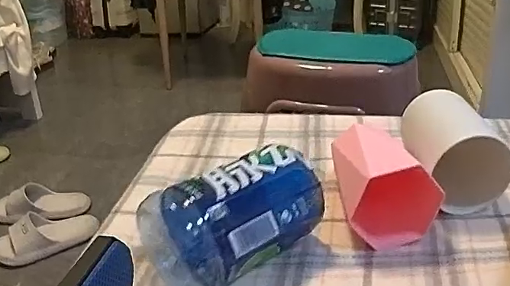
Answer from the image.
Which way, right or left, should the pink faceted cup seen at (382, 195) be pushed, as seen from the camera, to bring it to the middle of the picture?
left
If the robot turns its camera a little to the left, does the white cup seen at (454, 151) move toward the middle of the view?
no
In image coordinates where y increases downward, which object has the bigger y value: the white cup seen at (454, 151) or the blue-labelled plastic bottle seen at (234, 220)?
the blue-labelled plastic bottle
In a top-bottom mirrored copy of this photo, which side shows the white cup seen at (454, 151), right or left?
right
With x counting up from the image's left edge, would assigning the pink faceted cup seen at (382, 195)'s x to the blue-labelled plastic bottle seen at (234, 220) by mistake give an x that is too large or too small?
too large
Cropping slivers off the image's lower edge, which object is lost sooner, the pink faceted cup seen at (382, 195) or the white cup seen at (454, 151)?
the pink faceted cup
